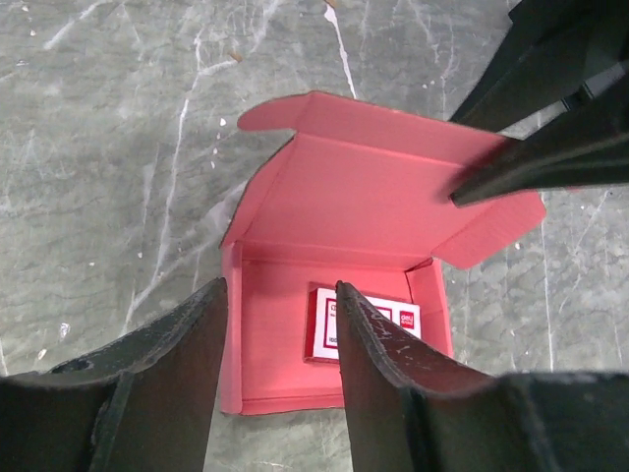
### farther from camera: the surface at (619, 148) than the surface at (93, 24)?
no

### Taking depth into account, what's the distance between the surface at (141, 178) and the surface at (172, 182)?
1.7 centimeters

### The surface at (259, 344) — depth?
22.5 centimeters

